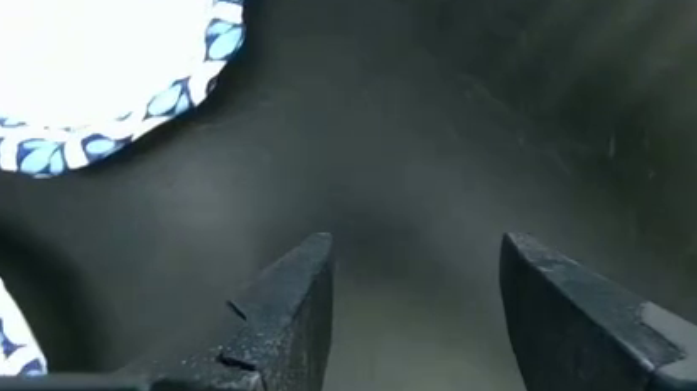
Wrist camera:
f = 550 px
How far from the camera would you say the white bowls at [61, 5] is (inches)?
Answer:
10.9in.
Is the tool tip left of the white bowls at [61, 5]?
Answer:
No.
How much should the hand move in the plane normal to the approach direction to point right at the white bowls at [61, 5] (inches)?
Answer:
6.8in to the left; 1.4in up.
